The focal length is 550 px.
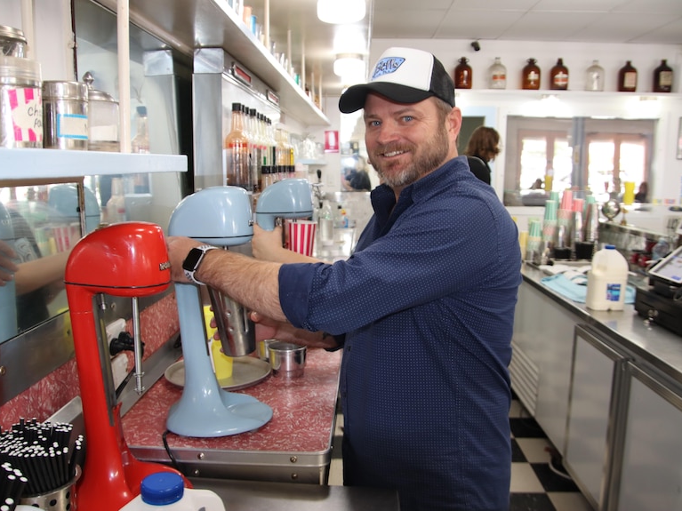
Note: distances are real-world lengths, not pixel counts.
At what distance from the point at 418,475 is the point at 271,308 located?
0.56 metres

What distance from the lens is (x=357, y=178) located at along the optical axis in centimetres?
662

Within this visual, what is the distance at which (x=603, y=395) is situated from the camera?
8.10ft

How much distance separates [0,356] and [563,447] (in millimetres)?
2700

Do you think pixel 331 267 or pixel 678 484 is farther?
pixel 678 484

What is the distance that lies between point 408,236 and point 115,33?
3.60 ft

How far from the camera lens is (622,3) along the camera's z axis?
4.91m

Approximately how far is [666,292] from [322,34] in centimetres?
214

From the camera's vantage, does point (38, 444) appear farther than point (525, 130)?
No

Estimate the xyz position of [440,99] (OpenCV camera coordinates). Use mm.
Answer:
(266, -417, 1491)

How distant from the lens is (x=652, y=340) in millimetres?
2270

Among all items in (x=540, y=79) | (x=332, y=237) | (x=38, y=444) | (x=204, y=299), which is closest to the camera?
(x=38, y=444)

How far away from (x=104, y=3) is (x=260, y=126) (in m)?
0.92

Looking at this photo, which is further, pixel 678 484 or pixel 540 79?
pixel 540 79

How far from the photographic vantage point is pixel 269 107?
9.95 feet

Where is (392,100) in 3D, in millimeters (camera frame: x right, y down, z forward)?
(132, -398, 1428)

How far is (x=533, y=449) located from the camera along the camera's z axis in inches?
128

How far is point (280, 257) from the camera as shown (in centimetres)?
168

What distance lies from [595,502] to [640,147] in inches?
202

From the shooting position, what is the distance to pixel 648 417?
2110 millimetres

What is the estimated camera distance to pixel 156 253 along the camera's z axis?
3.23 feet

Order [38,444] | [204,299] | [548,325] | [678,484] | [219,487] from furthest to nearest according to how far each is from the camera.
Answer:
[548,325] > [678,484] > [204,299] > [219,487] > [38,444]

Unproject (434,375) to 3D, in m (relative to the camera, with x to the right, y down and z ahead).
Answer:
(0.22, 0.28, 1.31)
